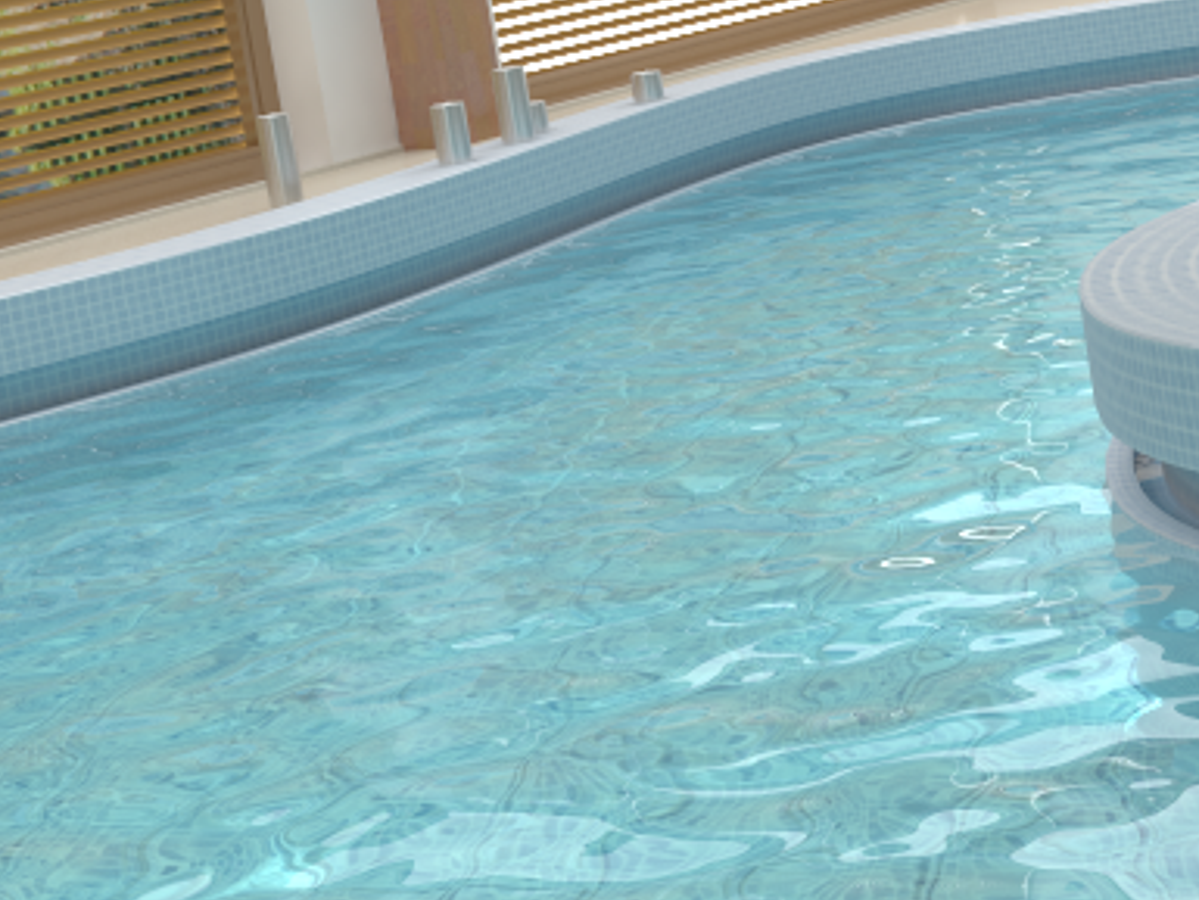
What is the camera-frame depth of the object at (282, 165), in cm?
906.7
